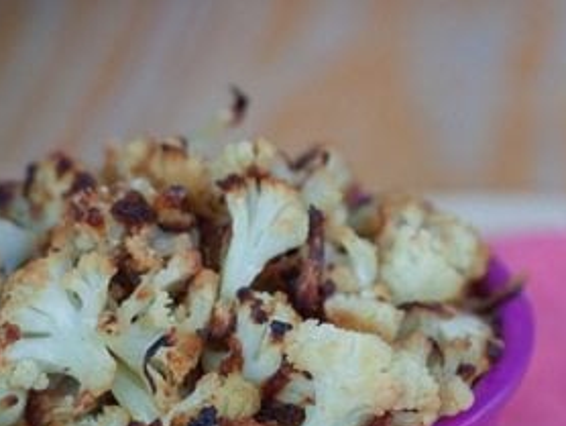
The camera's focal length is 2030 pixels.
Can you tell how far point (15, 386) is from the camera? 380 mm
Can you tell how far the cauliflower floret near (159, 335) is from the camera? 383 mm
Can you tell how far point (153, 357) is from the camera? 381 mm
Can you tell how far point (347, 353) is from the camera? 379 mm
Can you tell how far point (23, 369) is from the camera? 379 mm
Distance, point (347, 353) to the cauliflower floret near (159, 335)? 36 mm
